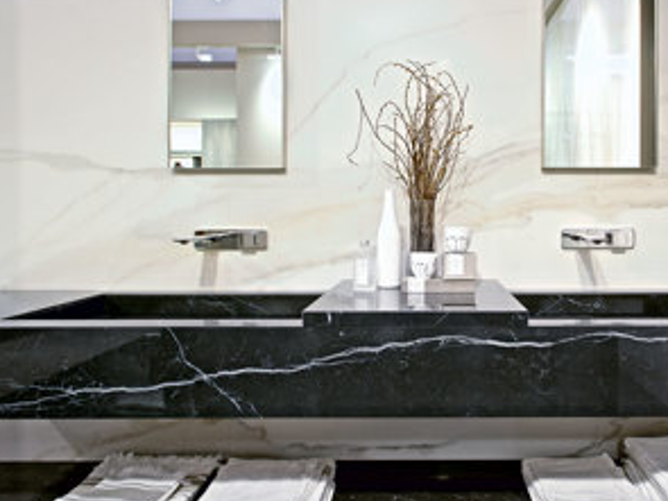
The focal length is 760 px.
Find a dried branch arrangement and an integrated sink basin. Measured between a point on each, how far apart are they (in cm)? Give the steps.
Dried branch arrangement: pixel (417, 128), depth ~ 225.5 cm
Integrated sink basin: pixel (175, 307), depth ~ 220.3 cm
Difference in the image plane ~ 87.3 cm
Depth difference = 225.5 - 220.3 = 5.2 cm
Straight-line distance = sqrt(difference in the image plane**2 + depth difference**2) = sqrt(87.3**2 + 5.2**2) = 87.5 cm
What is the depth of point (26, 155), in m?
2.271
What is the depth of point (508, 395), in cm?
169.2
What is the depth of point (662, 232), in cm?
228.5
